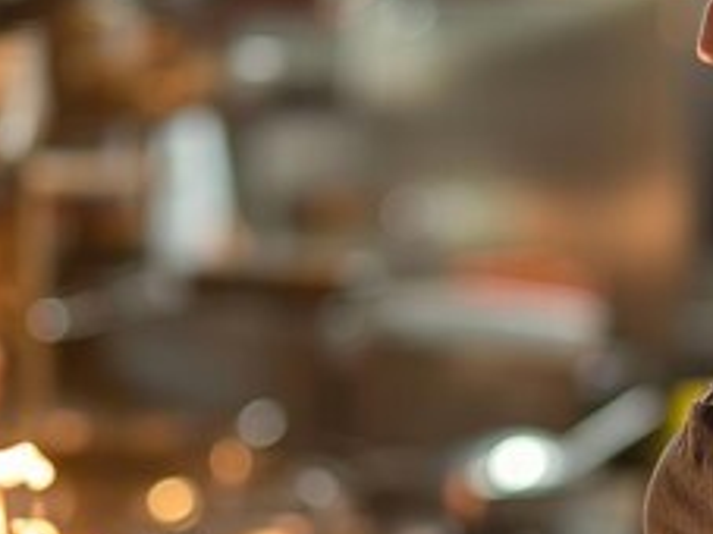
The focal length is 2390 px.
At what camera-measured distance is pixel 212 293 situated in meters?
5.40

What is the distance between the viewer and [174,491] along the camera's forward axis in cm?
368

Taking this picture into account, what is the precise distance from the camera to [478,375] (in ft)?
17.8

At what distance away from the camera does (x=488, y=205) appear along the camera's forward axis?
7225 mm

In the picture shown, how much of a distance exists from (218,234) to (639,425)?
2.06 meters

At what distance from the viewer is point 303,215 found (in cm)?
717

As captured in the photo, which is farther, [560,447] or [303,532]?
[560,447]

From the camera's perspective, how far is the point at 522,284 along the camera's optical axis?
6.82 metres

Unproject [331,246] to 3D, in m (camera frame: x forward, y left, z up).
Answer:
(6.97, 0.07, 0.06)

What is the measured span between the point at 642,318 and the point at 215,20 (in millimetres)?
1864

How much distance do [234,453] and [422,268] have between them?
3.11 m

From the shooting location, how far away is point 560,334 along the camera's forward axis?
5.49m

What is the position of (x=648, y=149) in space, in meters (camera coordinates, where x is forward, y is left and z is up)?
(7.24, -0.89, 0.36)

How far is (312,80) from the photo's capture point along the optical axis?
7145mm

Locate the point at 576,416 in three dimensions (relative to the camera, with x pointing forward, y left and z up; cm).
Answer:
(534, -49, -33)

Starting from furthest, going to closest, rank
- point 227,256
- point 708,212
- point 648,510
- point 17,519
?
point 708,212
point 227,256
point 17,519
point 648,510

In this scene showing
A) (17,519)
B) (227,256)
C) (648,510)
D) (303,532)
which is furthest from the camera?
(227,256)

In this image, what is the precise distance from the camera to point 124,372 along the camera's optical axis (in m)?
5.03

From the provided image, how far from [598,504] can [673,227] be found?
2997 millimetres

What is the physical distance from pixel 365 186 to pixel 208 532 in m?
3.97

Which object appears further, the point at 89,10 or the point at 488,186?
the point at 488,186

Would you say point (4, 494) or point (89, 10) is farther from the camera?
point (89, 10)

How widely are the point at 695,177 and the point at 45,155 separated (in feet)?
11.1
